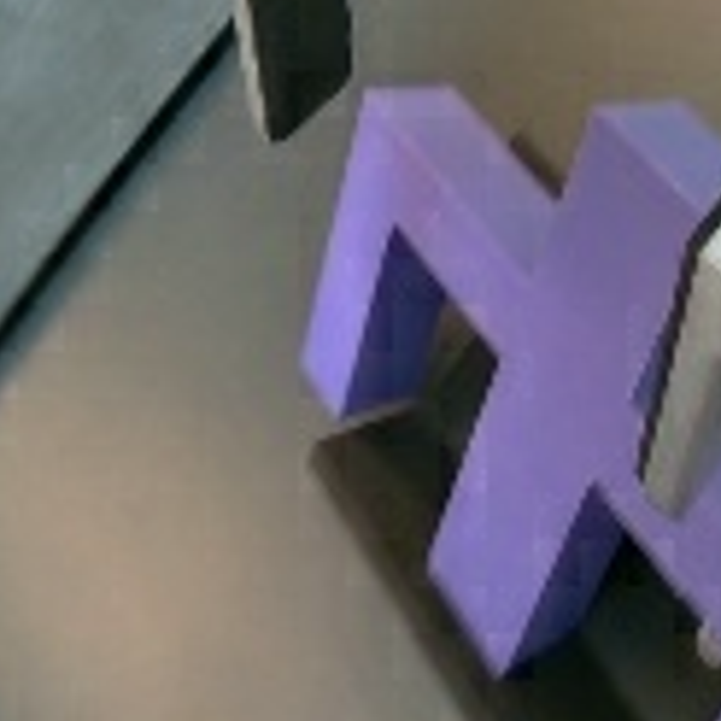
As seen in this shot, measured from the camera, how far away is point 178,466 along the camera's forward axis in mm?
317

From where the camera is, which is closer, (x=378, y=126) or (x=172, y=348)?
(x=378, y=126)

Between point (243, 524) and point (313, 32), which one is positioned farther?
point (243, 524)

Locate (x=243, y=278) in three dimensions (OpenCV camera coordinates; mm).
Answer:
(-41, -21, 327)

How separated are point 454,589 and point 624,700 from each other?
4.9 centimetres

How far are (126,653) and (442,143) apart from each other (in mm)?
169

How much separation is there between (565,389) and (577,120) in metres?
0.117

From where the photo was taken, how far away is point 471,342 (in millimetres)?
272

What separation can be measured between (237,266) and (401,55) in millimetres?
80

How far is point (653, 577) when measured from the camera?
0.233 m

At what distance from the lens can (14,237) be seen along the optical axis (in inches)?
14.04

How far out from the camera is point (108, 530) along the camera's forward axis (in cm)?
32.2

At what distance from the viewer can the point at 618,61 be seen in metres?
0.288

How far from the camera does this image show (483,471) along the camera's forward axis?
0.705ft

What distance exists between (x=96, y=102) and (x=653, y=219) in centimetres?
24.3

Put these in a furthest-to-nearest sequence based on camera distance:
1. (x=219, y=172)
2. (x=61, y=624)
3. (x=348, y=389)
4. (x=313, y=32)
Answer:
(x=219, y=172), (x=61, y=624), (x=348, y=389), (x=313, y=32)

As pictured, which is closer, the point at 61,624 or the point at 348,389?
the point at 348,389

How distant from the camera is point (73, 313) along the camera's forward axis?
35.8 cm

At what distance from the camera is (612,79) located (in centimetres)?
28.7

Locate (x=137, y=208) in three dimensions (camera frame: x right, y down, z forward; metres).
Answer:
(-0.084, -0.043, 0.359)

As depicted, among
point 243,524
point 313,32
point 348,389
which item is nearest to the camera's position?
point 313,32

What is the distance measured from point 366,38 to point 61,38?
0.113 metres

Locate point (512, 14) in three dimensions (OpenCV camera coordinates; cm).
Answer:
(5.1, -8.7, 31.0)
